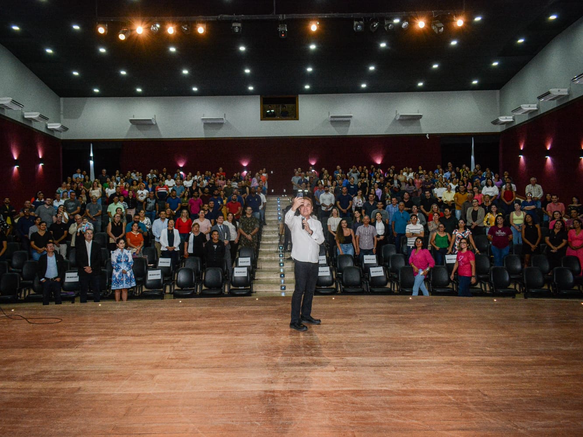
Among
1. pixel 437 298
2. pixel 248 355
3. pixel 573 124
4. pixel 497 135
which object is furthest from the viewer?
pixel 497 135

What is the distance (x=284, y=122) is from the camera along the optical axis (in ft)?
59.2

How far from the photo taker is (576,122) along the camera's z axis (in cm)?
1191

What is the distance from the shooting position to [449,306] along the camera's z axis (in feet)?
16.9

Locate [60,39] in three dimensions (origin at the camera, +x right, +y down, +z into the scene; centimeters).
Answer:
(-691, -536, 1205)

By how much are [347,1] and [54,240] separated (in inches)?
352

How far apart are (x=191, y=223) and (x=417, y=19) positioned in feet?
23.6

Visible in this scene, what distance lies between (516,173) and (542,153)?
232 cm

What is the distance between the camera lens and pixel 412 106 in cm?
1778

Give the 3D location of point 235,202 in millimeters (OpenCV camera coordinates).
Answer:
(-1414, -389, 10118)

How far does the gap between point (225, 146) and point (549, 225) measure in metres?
13.1

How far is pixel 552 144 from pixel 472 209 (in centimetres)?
611

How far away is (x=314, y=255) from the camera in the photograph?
426 centimetres

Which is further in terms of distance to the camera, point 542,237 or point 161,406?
point 542,237

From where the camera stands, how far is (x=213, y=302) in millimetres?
5641

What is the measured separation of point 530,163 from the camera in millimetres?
14878

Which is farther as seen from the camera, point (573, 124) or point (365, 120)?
point (365, 120)

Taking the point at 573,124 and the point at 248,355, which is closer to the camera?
the point at 248,355

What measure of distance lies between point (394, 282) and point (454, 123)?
12.2 m

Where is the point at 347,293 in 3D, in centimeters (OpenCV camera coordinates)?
(101, 136, 727)

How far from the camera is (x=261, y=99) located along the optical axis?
1784cm

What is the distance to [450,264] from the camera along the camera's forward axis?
7.71m

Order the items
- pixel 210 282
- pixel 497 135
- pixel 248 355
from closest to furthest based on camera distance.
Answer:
pixel 248 355 → pixel 210 282 → pixel 497 135
